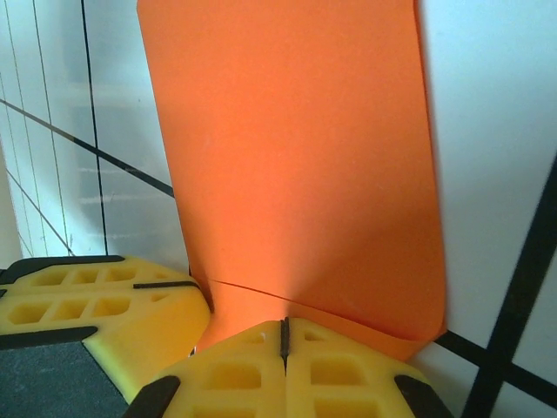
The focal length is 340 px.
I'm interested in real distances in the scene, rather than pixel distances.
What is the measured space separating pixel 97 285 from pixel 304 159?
8.9 centimetres

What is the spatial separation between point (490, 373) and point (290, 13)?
0.268 ft

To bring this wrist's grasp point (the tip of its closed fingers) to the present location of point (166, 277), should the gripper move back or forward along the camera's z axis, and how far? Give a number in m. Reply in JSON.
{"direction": "forward", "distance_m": 0.035}

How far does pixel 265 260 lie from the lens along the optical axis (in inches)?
3.89

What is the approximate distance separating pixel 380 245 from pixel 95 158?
18.1 centimetres

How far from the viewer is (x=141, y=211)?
160 mm

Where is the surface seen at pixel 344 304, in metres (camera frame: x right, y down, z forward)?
(0.016, 0.022, 0.081)

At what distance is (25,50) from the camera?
0.268 m

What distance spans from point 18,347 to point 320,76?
0.103m

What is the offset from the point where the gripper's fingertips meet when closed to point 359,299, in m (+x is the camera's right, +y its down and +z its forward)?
(0.016, -0.015, -0.016)

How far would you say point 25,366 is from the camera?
0.092m

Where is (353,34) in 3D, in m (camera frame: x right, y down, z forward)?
(0.015, -0.034, 0.066)

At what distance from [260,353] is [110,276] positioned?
0.269 ft

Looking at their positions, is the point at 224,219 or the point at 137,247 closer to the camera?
the point at 224,219

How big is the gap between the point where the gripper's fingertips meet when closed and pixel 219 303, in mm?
38

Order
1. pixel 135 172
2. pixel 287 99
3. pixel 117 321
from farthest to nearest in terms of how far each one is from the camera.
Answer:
pixel 135 172
pixel 117 321
pixel 287 99

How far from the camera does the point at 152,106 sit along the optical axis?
5.23 inches

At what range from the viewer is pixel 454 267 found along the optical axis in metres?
0.062

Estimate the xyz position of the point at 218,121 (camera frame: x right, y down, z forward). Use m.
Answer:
(-0.018, -0.027, 0.102)

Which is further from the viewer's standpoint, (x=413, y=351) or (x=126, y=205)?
(x=126, y=205)

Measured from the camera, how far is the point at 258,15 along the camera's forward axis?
0.082m

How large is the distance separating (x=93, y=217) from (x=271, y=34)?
18.5cm

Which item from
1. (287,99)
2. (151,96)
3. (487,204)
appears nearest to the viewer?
(487,204)

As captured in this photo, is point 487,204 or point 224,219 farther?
point 224,219

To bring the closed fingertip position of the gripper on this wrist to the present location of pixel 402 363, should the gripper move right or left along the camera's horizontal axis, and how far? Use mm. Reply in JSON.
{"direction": "right", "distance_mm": 22}

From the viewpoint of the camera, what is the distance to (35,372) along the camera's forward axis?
93mm

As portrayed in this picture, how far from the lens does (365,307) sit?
76mm
